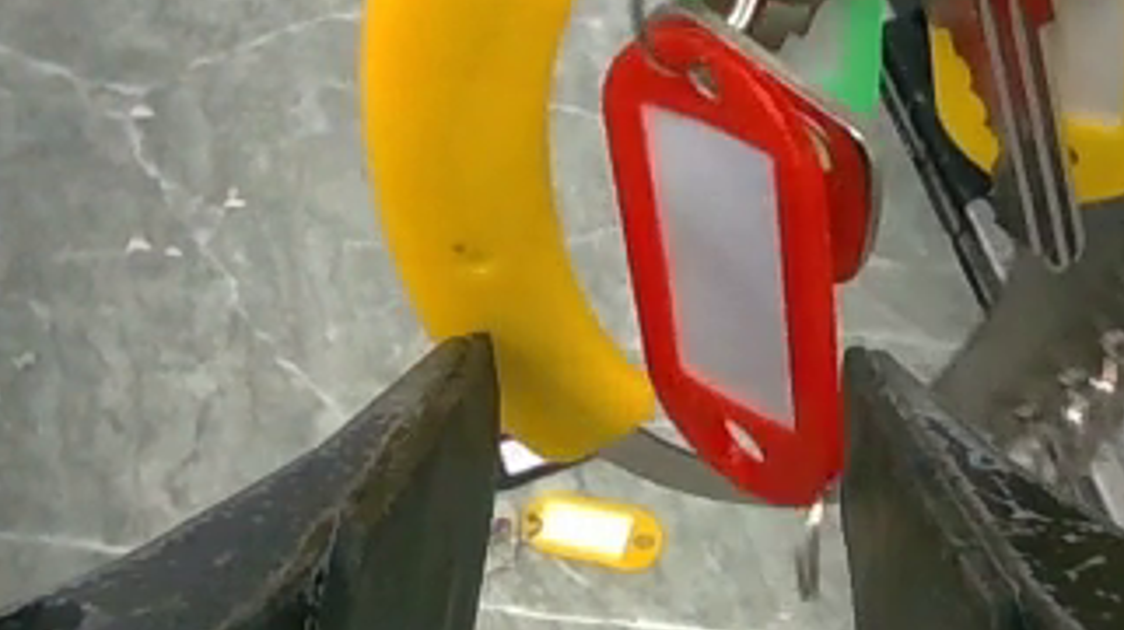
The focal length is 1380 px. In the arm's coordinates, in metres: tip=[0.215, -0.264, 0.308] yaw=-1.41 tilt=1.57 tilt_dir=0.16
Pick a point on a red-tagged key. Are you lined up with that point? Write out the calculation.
Red-tagged key: pixel (719, 169)
Going straight down, the gripper lands at: (691, 377)
Gap right in the image ≈ 0.003 m
Gap up in the image ≈ 0.001 m
Image right, in the arm's axes = (cos(yaw), sin(yaw)) = (cos(-1.41), sin(-1.41)) = (0.160, -0.987)
Image up, in the arm's axes = (-sin(yaw), cos(yaw)) = (0.987, 0.160)
Move = gap right * image right + gap up * image up = 0.003 * (0.160, -0.987) + 0.001 * (0.987, 0.160) = (0.001, -0.003) m
New position = tip + move = (0.215, -0.264) + (0.001, -0.003) = (0.216, -0.267) m
Length of the move = sqrt(0.001^2 + (-0.003)^2) = 0.003 m
Lined up (within 0.02 m)? 0.003 < 0.02, so yes
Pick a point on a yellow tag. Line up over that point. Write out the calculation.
Yellow tag: pixel (586, 530)
Going straight down, the gripper lands at: (691, 377)
Gap right in the image ≈ -0.046 m
Gap up in the image ≈ 0.135 m, after correcting for the viewing angle (in raw pixels, the point is below the landing spot)
Image right, in the arm's axes = (cos(yaw), sin(yaw)) = (cos(-1.41), sin(-1.41)) = (0.160, -0.987)
Image up, in the arm's axes = (-sin(yaw), cos(yaw)) = (0.987, 0.160)
Move = gap right * image right + gap up * image up = -0.046 * (0.160, -0.987) + 0.135 * (0.987, 0.160) = (0.126, 0.067) m
New position = tip + move = (0.215, -0.264) + (0.126, 0.067) = (0.341, -0.197) m
Length of the move = sqrt(0.126^2 + 0.067^2) = 0.143 m
Lined up before the move (within 0.02 m)? 0.143 >= 0.02, so no
